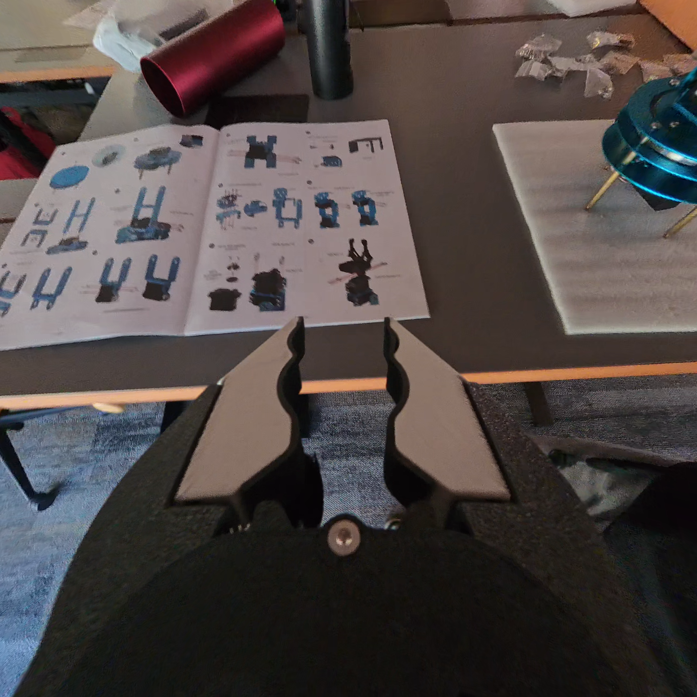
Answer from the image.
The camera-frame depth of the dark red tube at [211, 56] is 36.1 centimeters.
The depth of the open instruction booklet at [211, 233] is 29.2 centimeters.
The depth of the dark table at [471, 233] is 28.7 centimeters.
